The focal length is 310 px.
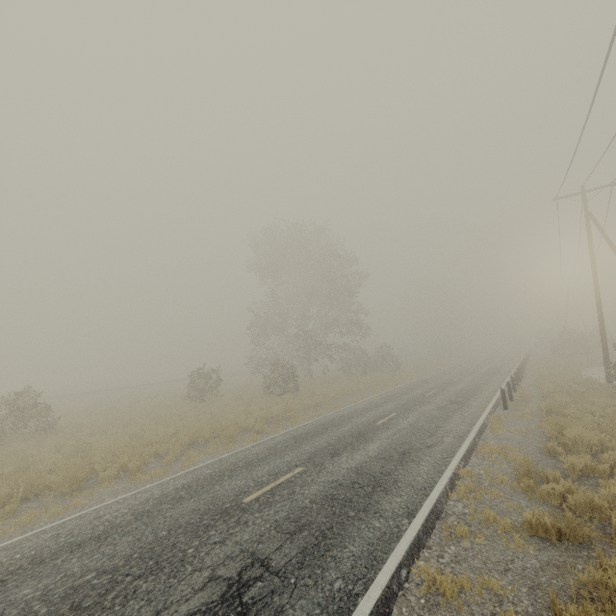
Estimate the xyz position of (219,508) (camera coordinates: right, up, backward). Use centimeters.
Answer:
(-199, -454, -696)

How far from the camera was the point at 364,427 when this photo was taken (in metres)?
12.8

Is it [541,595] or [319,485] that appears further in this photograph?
[319,485]

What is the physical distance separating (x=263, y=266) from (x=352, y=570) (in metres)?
32.1

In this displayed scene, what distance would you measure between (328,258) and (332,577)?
94.5 feet

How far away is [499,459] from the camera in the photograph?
9.08 meters

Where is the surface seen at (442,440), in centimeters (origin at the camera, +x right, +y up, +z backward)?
(462, -455, -1059)

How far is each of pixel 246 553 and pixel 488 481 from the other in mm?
5995

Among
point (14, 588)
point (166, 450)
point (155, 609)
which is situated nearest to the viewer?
point (155, 609)

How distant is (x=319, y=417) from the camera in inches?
659

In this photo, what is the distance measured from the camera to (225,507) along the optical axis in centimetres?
698

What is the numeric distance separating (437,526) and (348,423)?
7.91 metres

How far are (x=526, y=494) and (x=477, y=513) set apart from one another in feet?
5.09

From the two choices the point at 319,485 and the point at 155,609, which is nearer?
the point at 155,609

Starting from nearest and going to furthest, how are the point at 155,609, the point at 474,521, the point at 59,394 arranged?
the point at 155,609 → the point at 474,521 → the point at 59,394

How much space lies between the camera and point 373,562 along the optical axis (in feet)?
16.3

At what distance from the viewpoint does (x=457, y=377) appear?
26094 millimetres

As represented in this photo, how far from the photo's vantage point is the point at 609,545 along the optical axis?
17.0ft

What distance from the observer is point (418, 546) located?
5.41m

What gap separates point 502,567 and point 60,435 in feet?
68.6

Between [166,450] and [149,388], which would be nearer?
[166,450]
